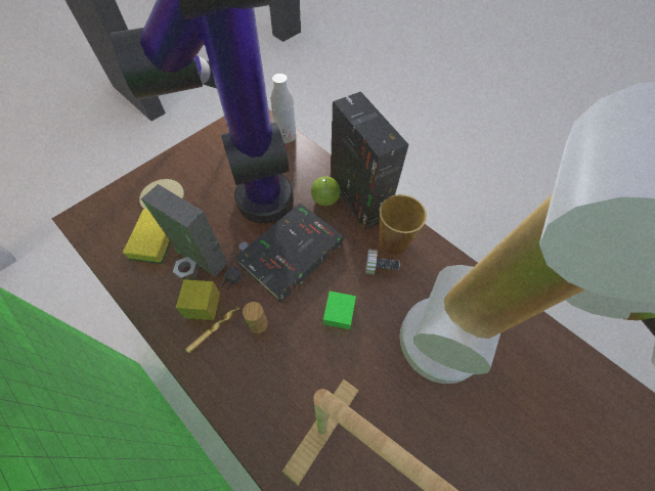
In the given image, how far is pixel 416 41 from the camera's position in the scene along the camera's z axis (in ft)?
8.176

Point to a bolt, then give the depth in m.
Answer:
(379, 263), 0.693 m

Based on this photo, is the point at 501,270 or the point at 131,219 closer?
the point at 501,270

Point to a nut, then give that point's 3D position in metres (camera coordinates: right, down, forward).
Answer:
[184,264], at (-0.274, 0.036, 0.712)

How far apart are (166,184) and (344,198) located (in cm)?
39.4

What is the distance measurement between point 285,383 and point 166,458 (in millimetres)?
509

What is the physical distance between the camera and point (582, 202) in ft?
0.772

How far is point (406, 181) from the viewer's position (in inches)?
73.70

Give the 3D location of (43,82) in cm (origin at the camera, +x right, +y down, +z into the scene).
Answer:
(-170.7, -98.1, 222.7)

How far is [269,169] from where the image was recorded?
0.659 metres

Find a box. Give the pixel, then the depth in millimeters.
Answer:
(364,157), 630 millimeters

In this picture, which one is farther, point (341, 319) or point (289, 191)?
point (289, 191)

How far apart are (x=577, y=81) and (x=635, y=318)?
97.32 inches

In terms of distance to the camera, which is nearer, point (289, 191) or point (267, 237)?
point (267, 237)

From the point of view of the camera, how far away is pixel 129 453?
0.734 metres

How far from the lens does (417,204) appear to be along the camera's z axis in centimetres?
68.6

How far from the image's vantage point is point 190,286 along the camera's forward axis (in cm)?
64.2

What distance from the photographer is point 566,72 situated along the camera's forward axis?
234.4 cm

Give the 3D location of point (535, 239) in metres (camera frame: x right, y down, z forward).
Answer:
(0.183, -0.005, 0.325)

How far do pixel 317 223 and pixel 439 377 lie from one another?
0.357 metres
